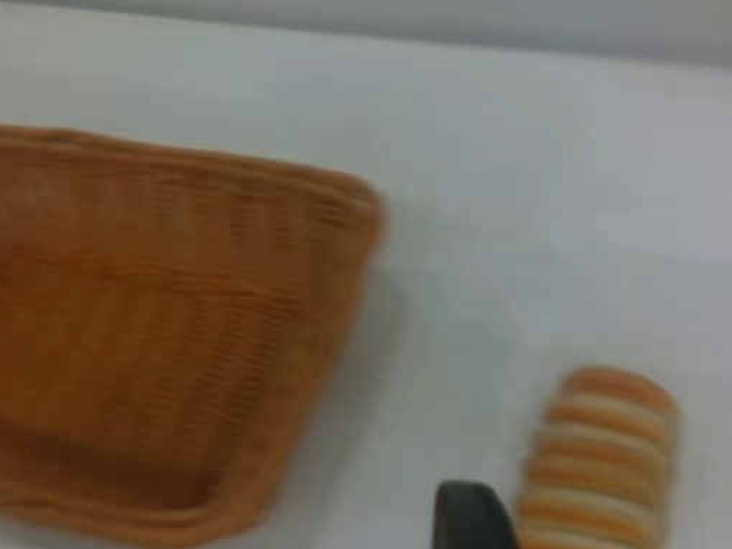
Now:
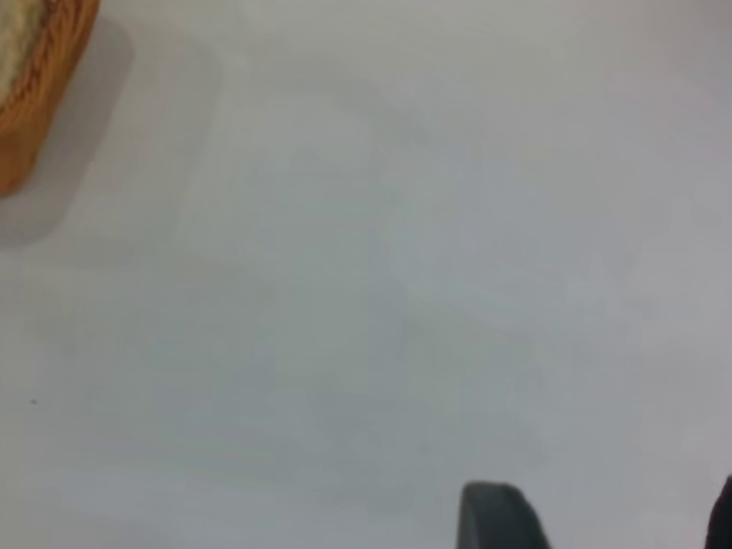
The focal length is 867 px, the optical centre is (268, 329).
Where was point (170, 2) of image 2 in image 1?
[458, 245]
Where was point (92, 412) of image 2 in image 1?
out of view
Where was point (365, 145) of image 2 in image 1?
[728, 457]
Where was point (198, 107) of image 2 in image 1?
[487, 398]
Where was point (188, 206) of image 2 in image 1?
out of view
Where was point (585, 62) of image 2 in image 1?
out of view
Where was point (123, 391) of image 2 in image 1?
out of view
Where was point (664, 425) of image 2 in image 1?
out of view
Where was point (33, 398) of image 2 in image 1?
out of view
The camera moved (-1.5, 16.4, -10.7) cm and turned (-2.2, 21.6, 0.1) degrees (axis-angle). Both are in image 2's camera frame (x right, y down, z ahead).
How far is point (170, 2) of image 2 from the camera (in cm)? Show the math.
Same point in image 1: (458, 245)
Lens distortion: small
With the camera's turn undone = (458, 245) rotated by (2.2, -21.6, -0.1) degrees = (127, 212)
Parallax in y = 212 - 2 = 210 px
Pixels from centre = 212 - 329 = -117 px
Depth = (focal length * move down - pixels from centre * move ahead) / parallax = (867 * 16.4 - (-117) * (-10.7)) / 210 = (14218.8 - 1251.9) / 210 = 12966.9 / 210 = 61.7 cm
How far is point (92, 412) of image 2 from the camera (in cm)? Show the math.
Same point in image 1: out of view, so can't triangulate
Estimated depth ≈ 45.2 cm
